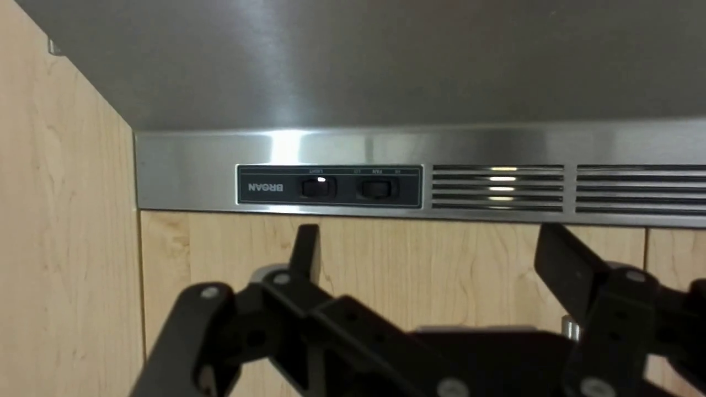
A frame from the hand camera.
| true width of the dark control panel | 3.0 cm |
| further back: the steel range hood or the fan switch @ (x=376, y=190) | The fan switch |
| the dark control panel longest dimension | 14.7 cm |
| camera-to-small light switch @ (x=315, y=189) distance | 30.3 cm |
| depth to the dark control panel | 29.6 cm |
